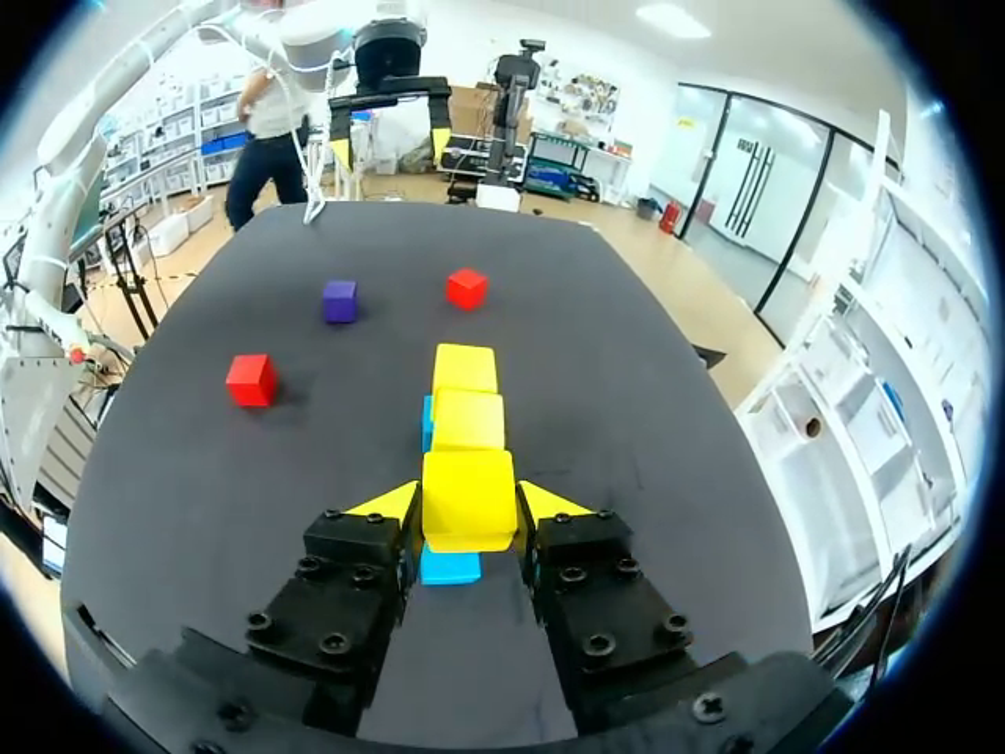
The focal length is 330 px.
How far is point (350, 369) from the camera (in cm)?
26.4
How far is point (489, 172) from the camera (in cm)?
225.3
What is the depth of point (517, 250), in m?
0.47
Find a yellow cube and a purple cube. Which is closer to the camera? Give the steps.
Yellow cube: at (468, 423), depth: about 14.0 cm
Purple cube: at (339, 291), depth: about 28.9 cm
Compare the depths: 14.0 < 28.9
Closer to the camera: yellow cube
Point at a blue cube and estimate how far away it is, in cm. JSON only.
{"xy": [442, 569], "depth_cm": 14.5}
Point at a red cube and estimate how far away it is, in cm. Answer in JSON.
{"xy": [253, 380], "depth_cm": 20.2}
